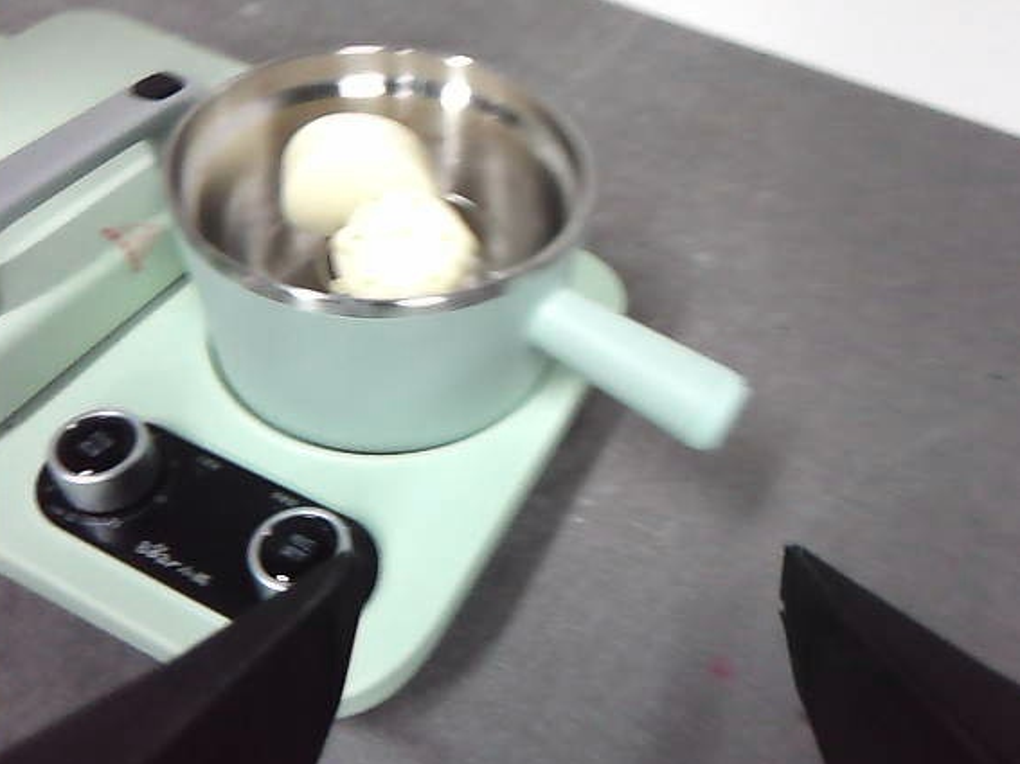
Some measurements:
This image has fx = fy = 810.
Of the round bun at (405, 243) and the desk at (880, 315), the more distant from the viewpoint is the desk.
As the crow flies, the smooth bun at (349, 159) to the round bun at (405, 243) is 2 inches.
